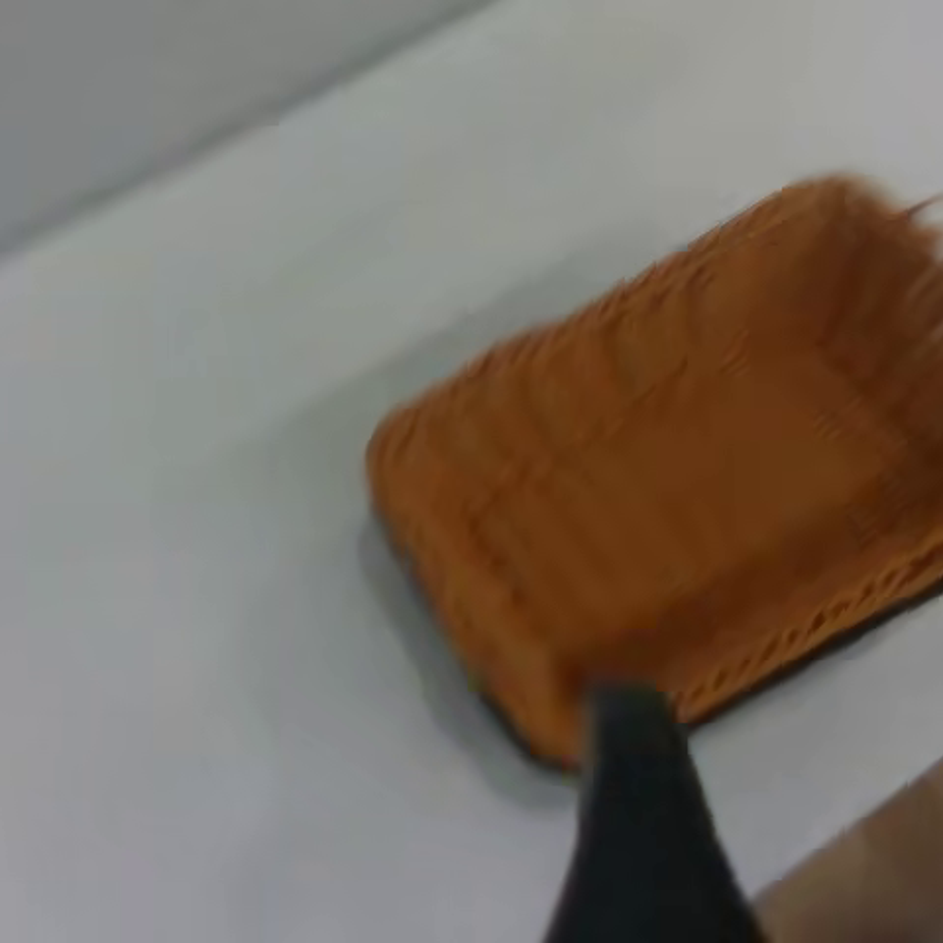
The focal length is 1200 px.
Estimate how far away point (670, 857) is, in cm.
9.1
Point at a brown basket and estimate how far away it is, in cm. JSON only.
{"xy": [700, 474], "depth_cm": 69.7}
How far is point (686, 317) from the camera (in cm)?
69.0
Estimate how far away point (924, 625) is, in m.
0.689
